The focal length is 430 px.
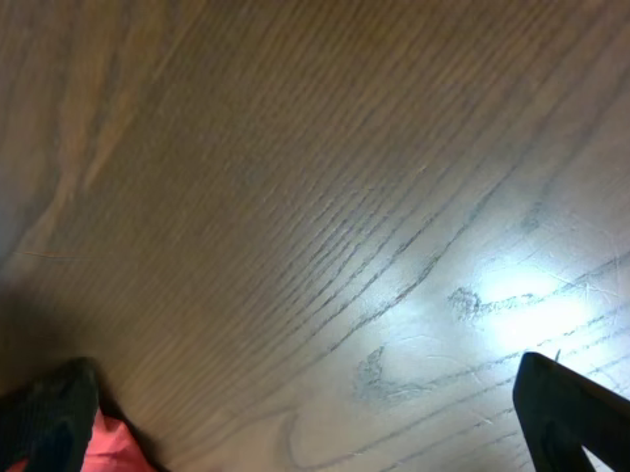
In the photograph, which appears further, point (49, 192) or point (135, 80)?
point (49, 192)

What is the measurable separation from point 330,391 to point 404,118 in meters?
0.16

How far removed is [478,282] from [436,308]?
25 mm

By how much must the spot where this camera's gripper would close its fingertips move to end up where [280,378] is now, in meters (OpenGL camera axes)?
(-0.018, -0.053, -0.165)

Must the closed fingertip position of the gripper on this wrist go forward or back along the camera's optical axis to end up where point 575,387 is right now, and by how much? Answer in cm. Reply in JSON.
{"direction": "back", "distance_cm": 1.8}

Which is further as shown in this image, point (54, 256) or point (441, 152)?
point (54, 256)

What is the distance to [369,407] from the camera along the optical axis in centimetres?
25.7

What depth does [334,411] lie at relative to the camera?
0.26 meters

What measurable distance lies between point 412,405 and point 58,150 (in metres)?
0.25

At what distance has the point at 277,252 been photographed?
22.6 cm

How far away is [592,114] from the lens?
17.7 cm

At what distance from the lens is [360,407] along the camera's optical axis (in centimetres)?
25.8

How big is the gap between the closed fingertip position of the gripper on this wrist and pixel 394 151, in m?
0.13

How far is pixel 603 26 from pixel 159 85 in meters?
0.19

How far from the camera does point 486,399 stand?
0.24m

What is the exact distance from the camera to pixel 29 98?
0.709ft

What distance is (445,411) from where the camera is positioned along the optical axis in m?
0.25

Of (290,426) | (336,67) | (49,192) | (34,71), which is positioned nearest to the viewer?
(336,67)

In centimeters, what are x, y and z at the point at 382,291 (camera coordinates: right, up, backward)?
(3.5, -2.9, -22.5)

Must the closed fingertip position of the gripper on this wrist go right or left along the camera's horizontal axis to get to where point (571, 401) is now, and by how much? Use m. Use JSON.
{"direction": "right", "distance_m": 0.049}

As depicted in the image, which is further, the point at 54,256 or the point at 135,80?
the point at 54,256

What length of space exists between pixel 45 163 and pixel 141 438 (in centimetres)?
20.4

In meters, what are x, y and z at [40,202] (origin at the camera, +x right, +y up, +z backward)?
(-0.159, 0.019, -0.240)

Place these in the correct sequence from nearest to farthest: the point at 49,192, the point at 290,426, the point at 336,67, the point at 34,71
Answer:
1. the point at 336,67
2. the point at 34,71
3. the point at 49,192
4. the point at 290,426

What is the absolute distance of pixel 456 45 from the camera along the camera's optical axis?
17.5cm

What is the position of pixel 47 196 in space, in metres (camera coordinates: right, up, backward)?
(-0.153, 0.023, -0.237)

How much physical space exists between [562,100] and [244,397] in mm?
237
